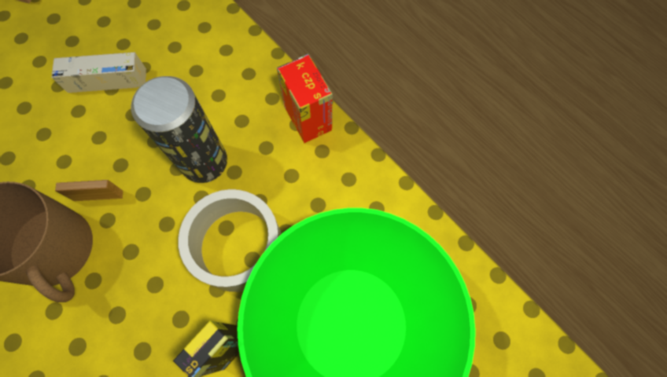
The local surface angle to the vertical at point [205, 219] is 0 degrees.
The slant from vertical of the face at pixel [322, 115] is 0 degrees.
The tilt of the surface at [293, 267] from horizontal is 67 degrees.
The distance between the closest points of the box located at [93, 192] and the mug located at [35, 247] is 0.9 cm.
